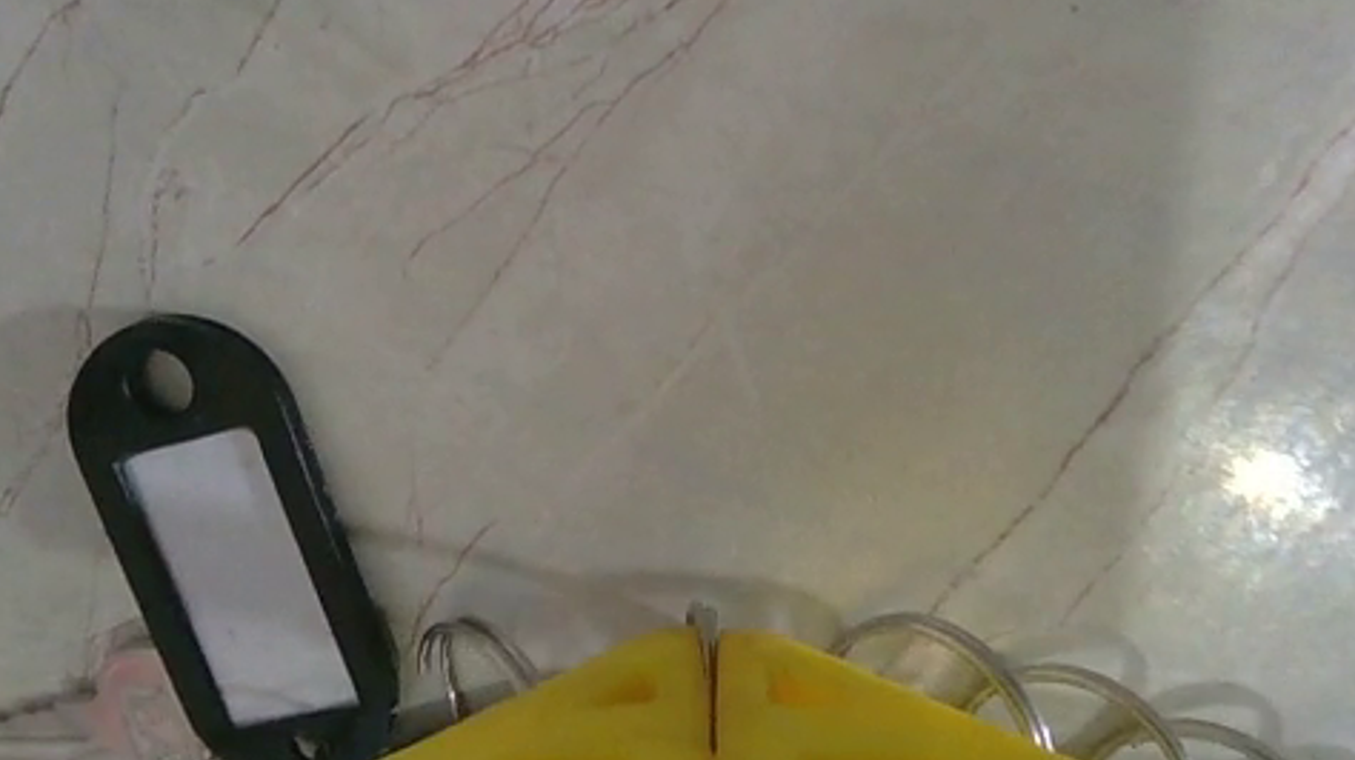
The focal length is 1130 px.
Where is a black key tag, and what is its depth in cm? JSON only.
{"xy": [184, 418], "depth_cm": 10.3}
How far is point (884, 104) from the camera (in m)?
0.086
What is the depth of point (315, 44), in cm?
9.2
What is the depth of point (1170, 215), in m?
0.084
